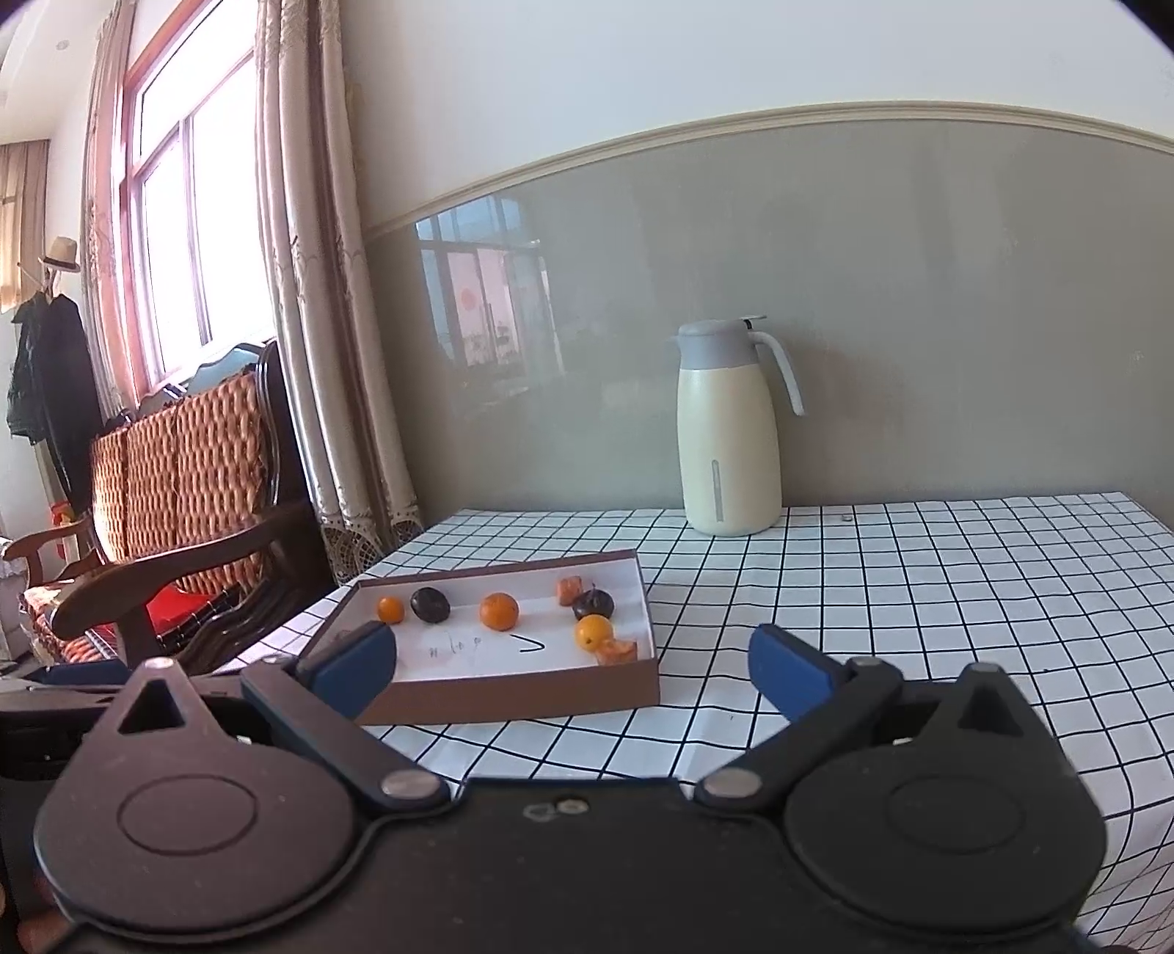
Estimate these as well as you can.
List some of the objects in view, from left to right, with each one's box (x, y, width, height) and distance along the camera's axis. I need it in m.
- wooden sofa: [4, 343, 329, 331], 1.082 m
- red cushion: [146, 584, 67, 52], 0.996 m
- beige curtain: [255, 0, 165, 581], 0.852 m
- shallow brown box: [301, 550, 359, 175], 0.499 m
- orange fruit: [376, 596, 29, 29], 0.586 m
- dark purple fruit: [409, 586, 42, 38], 0.579 m
- orange fruit: [479, 592, 40, 40], 0.546 m
- dark purple fruit: [572, 587, 43, 32], 0.541 m
- orange fruit: [575, 614, 38, 38], 0.481 m
- cream thermos jug: [675, 318, 129, 218], 0.641 m

